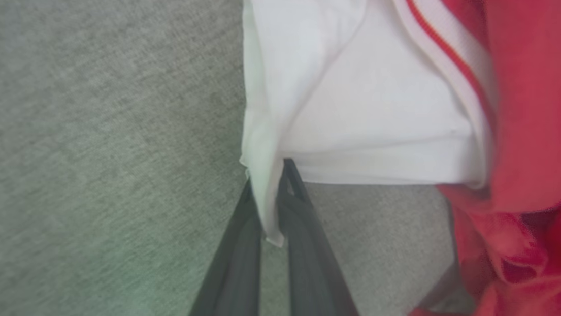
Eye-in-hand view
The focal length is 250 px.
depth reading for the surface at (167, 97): 8.2 cm
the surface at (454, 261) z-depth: 12.4 cm
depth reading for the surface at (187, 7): 7.8 cm
